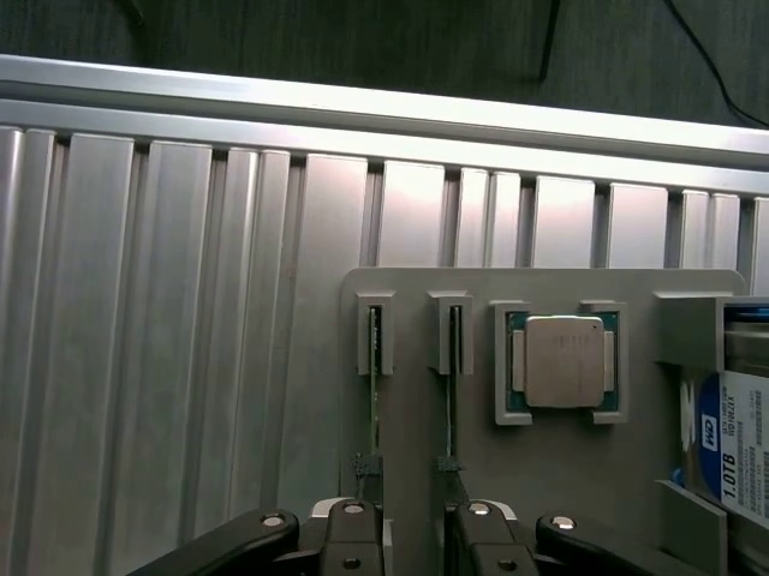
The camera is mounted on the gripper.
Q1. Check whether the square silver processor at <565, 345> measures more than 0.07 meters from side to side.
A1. No.

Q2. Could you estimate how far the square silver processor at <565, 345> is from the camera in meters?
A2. 0.222 meters.

